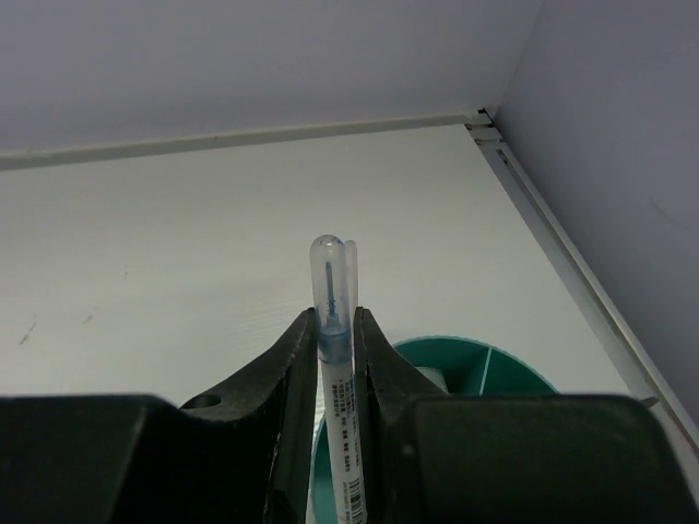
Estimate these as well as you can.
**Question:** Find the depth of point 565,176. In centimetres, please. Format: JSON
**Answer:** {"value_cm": 46.5}

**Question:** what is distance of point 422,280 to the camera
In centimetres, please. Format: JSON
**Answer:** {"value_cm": 38.8}

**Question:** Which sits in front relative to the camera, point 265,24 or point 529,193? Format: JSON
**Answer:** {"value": "point 265,24"}

